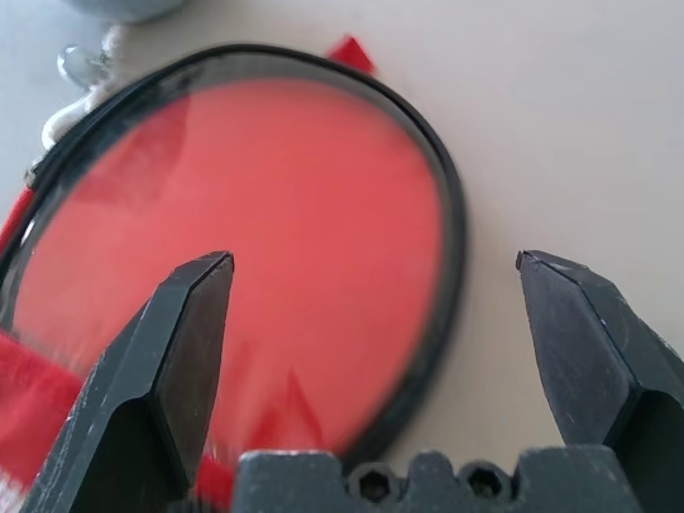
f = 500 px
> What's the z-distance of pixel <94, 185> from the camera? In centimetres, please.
About 21 cm
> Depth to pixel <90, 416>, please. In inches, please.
About 3 in
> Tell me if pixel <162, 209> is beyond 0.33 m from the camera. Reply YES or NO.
NO
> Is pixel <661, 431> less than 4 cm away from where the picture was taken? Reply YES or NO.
NO
